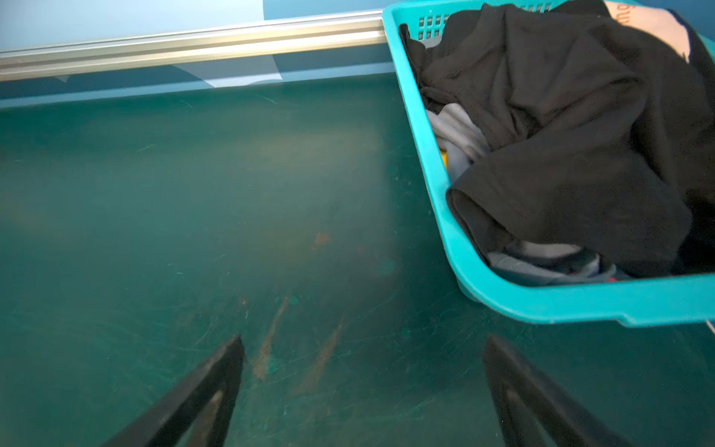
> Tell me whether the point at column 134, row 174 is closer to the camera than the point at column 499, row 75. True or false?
false
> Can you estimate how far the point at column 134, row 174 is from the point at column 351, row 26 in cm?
about 33.2 cm
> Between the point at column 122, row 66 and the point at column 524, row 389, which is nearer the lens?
the point at column 524, row 389
